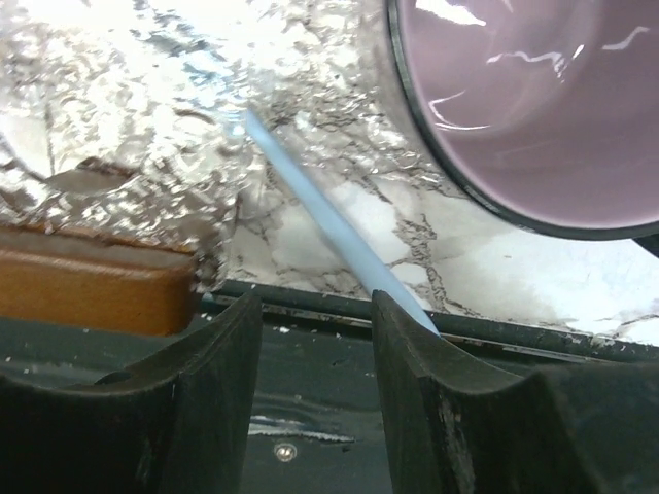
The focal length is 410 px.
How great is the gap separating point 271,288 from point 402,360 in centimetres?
10.9

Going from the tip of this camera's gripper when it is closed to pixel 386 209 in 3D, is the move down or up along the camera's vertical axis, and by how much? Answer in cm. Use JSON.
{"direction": "up", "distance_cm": 3.6}

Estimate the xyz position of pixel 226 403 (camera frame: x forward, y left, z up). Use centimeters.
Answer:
(9.8, 2.6, -3.8)

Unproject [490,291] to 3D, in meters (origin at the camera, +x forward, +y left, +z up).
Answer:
(0.187, -0.074, -0.019)

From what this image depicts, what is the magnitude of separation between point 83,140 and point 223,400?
0.386 feet

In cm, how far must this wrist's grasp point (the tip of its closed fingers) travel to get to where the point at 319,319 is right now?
4.5

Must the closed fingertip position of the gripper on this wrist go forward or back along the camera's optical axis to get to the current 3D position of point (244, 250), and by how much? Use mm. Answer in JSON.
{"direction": "forward", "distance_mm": 25}

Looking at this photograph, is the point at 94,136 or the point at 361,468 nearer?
the point at 94,136

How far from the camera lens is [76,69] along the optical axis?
0.142 m

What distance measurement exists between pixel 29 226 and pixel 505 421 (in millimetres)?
103

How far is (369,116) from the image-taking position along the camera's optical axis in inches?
6.06

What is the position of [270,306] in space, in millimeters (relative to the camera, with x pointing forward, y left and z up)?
(188, 29, -26)

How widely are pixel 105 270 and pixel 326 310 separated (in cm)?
11.4

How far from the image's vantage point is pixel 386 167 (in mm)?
162

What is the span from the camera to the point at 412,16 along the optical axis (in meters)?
0.139

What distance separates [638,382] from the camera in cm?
3.3

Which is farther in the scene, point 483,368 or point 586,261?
point 586,261

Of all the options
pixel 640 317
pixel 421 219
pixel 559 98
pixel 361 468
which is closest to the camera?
pixel 559 98

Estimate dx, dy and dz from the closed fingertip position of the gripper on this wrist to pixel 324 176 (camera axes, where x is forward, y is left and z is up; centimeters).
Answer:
(1.3, -0.3, 4.9)

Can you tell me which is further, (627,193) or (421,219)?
(421,219)

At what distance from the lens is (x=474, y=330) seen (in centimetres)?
19.7

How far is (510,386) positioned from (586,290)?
18.1 centimetres

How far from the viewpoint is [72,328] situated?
187mm

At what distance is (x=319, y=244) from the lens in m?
0.175

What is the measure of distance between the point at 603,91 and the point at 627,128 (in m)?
0.027

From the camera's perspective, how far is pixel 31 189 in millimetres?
93

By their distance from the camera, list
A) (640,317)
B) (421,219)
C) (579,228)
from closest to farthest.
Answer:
(579,228)
(421,219)
(640,317)
